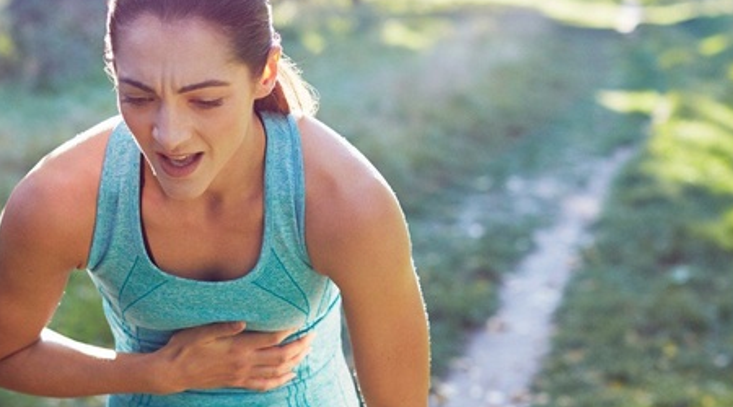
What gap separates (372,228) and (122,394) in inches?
28.3

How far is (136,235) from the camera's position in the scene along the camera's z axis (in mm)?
2440

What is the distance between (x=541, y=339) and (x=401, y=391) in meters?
5.69

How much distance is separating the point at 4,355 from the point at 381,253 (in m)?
0.84

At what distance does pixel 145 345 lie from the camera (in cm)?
264

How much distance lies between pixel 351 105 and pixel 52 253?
12223 mm

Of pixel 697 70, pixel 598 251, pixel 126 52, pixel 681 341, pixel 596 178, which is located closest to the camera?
pixel 126 52

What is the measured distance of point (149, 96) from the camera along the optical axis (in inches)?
90.5

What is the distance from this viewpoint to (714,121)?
49.5 ft

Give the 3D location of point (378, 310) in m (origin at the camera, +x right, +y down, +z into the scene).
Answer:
(0.02, 0.20, 2.41)

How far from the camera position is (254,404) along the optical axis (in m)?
2.60

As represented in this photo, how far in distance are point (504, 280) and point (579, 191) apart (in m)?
3.26

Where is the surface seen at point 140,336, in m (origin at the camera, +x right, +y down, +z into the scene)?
(-0.47, 0.27, 2.64)

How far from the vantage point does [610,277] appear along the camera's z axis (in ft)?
29.7

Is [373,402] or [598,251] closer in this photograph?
[373,402]

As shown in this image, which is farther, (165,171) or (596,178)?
(596,178)

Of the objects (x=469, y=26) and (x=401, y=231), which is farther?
(x=469, y=26)

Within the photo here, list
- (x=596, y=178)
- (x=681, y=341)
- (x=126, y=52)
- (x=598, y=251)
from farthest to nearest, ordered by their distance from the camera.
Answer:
1. (x=596, y=178)
2. (x=598, y=251)
3. (x=681, y=341)
4. (x=126, y=52)

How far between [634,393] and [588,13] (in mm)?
26362

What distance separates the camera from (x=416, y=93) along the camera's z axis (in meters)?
15.5

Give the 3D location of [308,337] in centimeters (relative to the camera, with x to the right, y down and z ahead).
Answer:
(-12, 27, 256)

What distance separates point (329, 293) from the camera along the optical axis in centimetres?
262

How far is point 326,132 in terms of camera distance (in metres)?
2.54
